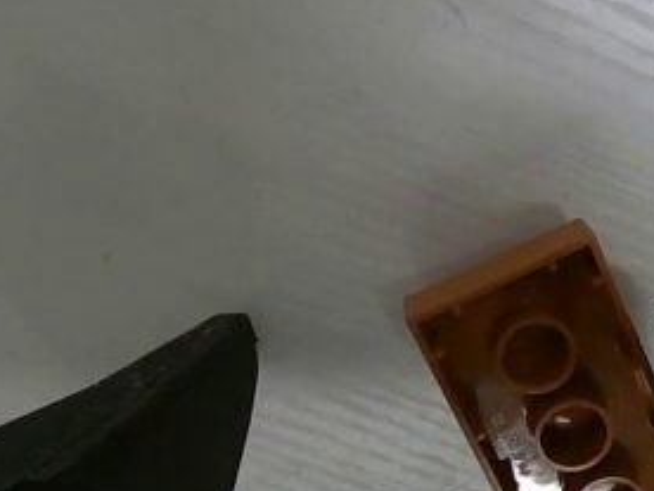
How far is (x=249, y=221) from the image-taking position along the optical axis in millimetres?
150

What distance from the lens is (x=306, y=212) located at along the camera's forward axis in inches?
5.86

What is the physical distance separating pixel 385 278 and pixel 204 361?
0.035 m

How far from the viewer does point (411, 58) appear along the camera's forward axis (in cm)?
14.0

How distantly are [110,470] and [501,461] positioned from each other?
78mm

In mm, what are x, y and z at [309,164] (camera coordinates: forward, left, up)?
(146, 2, 13)

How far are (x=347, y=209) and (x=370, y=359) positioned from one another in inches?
1.03

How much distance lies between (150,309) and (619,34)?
8.6 centimetres

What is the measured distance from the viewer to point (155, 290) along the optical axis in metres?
0.154

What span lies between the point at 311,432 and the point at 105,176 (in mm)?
54

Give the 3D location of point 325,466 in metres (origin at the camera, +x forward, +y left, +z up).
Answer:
(0.163, 0.000, -0.038)

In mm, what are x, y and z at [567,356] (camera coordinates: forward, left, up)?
(147, -39, -18)

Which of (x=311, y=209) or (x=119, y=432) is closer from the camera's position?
(x=119, y=432)

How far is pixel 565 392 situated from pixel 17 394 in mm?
89

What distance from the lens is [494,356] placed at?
14.9 cm

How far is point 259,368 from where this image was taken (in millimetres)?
157

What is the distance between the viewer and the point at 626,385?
151mm

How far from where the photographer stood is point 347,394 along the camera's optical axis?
158 mm

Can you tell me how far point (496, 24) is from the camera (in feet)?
0.453

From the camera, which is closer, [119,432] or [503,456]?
[119,432]
